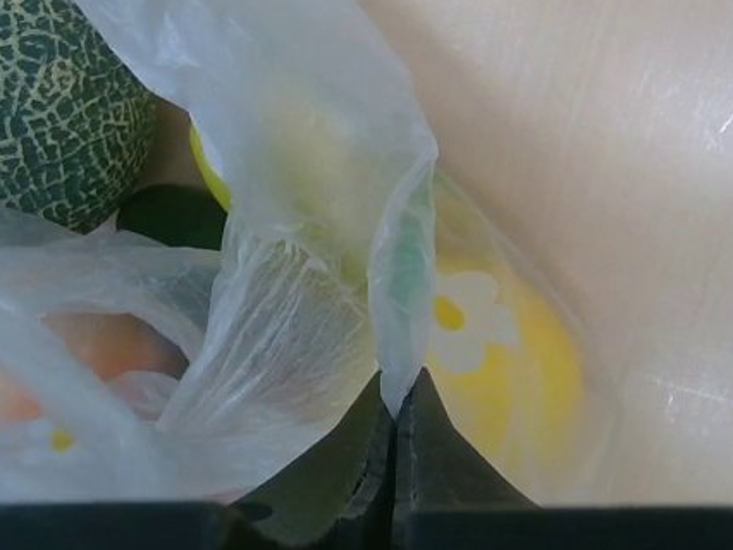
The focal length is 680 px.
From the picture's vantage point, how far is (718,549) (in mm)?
31

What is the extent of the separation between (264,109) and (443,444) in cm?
10.8

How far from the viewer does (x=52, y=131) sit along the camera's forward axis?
213 mm

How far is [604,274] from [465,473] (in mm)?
181

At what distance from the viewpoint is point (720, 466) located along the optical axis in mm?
251

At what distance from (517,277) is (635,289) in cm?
4.5

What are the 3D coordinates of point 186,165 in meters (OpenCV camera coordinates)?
(-0.071, -0.044, 0.281)

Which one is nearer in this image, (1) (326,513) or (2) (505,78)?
(1) (326,513)

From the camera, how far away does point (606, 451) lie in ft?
0.849

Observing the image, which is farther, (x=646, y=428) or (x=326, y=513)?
(x=646, y=428)

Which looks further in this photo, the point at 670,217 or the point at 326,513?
the point at 670,217

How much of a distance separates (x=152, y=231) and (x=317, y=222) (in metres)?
0.116

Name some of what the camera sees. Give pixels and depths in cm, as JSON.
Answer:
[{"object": "yellow fruit", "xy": [535, 368], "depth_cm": 24.3}, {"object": "melon", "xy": [19, 93], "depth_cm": 20.5}]

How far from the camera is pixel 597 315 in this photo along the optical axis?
252mm

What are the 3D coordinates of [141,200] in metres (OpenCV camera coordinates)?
(-0.087, -0.029, 0.275)

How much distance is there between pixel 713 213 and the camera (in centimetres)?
23.5

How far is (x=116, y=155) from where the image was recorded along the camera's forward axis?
234mm

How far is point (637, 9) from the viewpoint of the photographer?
0.754 feet
